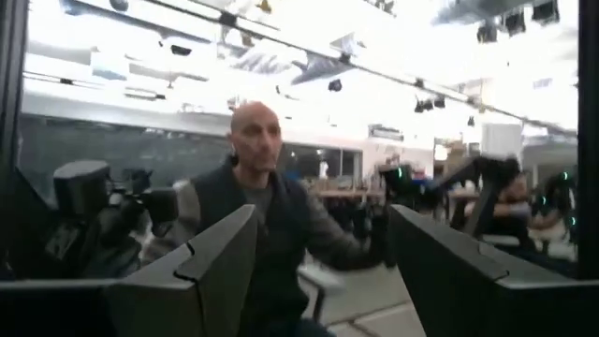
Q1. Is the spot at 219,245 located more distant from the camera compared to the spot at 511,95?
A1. no

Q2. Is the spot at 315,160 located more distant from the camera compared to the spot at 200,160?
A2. yes

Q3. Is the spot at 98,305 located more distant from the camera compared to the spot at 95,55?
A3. no

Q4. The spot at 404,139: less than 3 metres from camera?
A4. no

